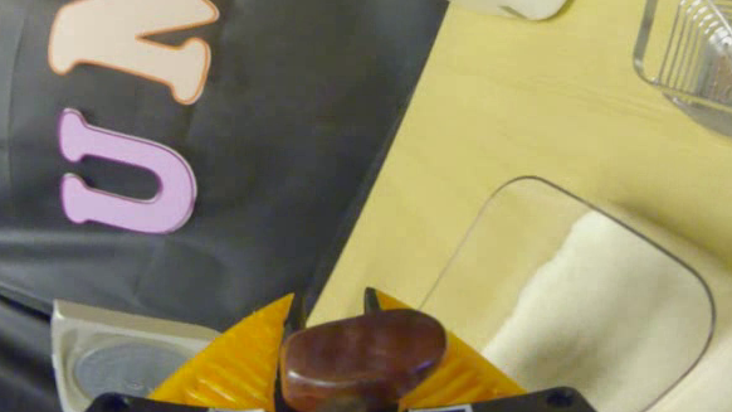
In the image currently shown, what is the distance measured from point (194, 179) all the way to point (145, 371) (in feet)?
1.427

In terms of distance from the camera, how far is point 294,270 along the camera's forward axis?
33.98 inches

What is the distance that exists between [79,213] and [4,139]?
24.9cm

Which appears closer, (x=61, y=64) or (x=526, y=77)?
(x=526, y=77)

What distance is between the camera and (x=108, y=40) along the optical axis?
1.774ft

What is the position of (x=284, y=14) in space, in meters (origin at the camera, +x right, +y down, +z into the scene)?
(-0.131, -0.351, 0.585)

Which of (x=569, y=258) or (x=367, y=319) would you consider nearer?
(x=367, y=319)

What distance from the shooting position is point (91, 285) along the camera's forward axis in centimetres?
76.5

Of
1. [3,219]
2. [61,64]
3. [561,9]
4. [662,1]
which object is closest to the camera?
[662,1]

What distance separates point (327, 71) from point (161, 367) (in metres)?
0.573

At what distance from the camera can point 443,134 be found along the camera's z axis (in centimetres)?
54.1

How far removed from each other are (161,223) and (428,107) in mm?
572

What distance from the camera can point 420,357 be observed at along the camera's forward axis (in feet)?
0.262

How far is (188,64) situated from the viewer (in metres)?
0.597

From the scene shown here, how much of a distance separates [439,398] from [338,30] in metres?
0.656

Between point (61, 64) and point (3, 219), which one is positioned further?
point (3, 219)

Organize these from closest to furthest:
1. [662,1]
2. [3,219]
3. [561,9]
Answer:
[662,1] → [561,9] → [3,219]

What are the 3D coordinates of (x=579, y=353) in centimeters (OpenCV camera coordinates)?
(15.6, 13.0, 25.3)

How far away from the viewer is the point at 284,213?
79.0 cm

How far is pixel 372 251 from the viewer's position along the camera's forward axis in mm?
656

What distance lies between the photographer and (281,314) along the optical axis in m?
0.129

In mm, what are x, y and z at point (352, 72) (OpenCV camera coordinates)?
(-21, -258, 663)

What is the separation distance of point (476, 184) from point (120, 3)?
2.124ft
